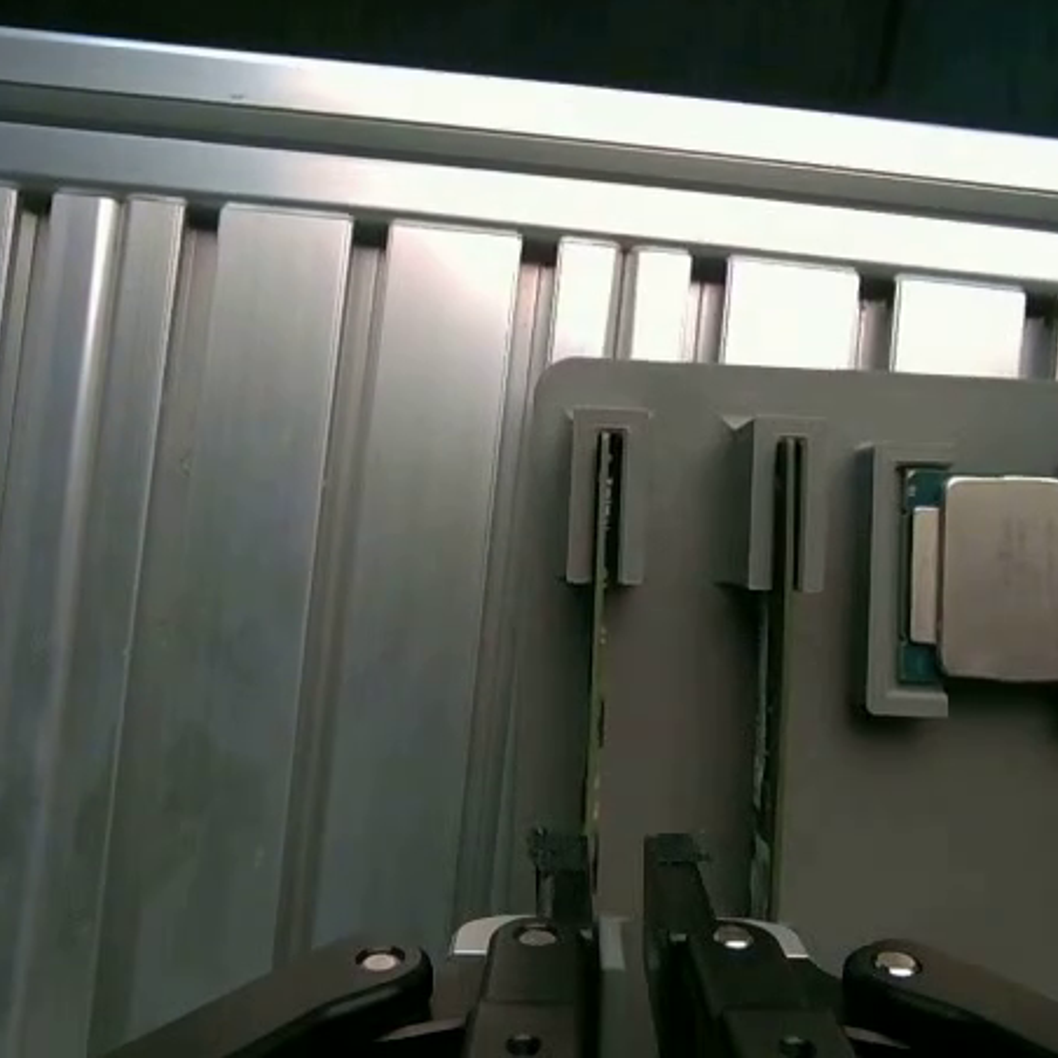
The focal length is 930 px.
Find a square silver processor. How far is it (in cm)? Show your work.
Location: (1028, 602)
Edge pixels: (1028, 478), (1028, 682)
Size in pixels = 682 - 478 = 204 px
Actual size: about 4.3 cm
Depth = focal length * actual size / size in pixels = 930 * 4.3 / 204 = 19.6 cm
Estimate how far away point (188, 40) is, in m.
1.076
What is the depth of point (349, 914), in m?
0.209
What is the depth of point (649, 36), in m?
1.097
